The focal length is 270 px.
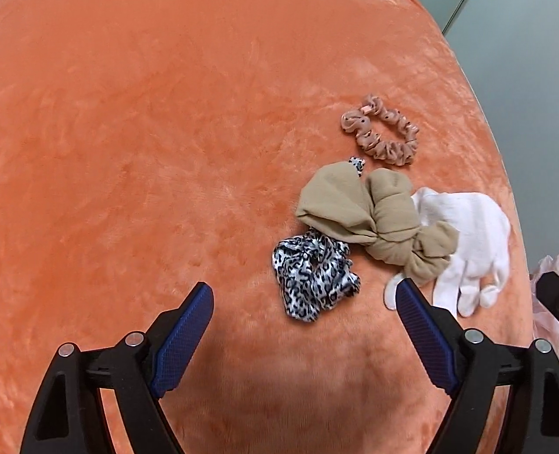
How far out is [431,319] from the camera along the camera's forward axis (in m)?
0.08

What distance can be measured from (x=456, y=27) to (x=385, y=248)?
1.97 m

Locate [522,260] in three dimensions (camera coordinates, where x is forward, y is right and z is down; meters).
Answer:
(0.215, 0.276, 0.045)

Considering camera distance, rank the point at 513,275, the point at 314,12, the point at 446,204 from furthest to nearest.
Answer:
the point at 314,12 → the point at 513,275 → the point at 446,204

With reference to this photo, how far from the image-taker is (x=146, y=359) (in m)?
0.07

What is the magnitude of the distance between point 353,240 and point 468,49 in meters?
1.77

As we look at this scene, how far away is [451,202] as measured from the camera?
0.17m

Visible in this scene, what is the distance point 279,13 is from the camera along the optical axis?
0.849 feet

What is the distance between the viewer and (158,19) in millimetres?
219

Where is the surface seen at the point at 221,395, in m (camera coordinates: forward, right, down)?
(0.130, -0.035, 0.096)

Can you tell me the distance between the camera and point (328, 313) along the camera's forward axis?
15.9 centimetres

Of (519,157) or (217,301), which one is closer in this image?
(217,301)

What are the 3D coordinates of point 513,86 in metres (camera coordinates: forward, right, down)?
(0.792, 1.120, -0.666)

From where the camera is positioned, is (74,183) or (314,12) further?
(314,12)

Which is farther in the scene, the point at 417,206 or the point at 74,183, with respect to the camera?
the point at 417,206

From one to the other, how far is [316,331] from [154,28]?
12.92 inches

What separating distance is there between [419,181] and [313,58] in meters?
0.16

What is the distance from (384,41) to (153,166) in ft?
1.09

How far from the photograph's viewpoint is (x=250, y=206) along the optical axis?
172mm

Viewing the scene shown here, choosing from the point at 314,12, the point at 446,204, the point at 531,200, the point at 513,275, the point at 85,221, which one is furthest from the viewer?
the point at 531,200

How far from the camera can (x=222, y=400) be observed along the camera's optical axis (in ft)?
0.42

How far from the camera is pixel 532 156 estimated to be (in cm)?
74.1

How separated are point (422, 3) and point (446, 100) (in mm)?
1712
